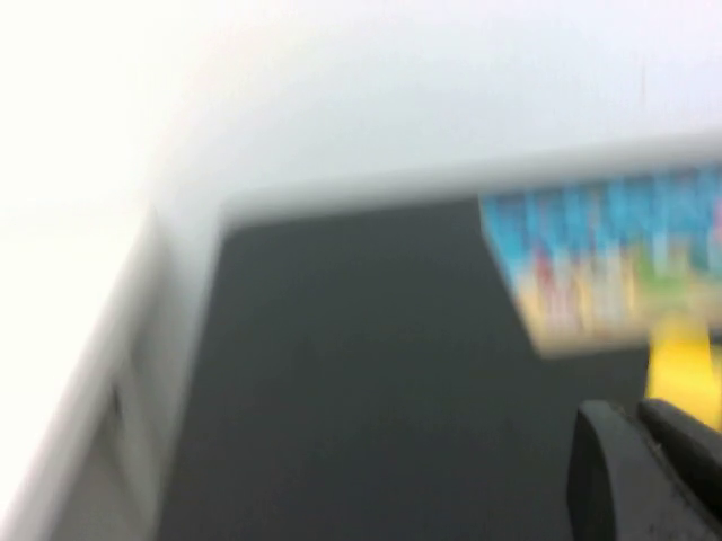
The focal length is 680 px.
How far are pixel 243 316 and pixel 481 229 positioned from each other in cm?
23.8

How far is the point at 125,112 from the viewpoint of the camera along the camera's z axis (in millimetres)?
652

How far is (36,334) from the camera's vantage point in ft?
1.80

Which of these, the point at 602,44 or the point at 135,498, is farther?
the point at 135,498

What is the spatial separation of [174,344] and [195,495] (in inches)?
15.54

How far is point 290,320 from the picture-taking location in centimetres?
55.0

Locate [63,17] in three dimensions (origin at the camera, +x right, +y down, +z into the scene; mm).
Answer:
(-263, -227, 606)

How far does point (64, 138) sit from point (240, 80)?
0.589 feet

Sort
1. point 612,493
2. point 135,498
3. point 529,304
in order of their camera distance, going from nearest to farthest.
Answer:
point 612,493 < point 529,304 < point 135,498

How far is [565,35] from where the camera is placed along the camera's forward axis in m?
0.63

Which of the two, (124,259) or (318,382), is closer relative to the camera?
(318,382)

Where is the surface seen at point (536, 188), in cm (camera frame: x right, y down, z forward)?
(17.5, -8.9, 69.8)

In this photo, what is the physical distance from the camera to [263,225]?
700 millimetres

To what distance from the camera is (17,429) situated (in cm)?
44.7

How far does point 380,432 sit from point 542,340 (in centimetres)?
13.9

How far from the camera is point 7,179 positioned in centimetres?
67.9

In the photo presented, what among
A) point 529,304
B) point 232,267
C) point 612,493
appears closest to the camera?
point 612,493

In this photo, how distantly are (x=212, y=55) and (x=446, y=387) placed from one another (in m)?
0.38

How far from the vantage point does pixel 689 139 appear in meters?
0.69

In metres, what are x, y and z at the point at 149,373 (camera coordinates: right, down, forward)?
(-0.246, 0.112, 0.793)

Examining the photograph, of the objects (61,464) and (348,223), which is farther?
(348,223)

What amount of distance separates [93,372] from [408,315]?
237 mm

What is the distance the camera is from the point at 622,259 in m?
0.57
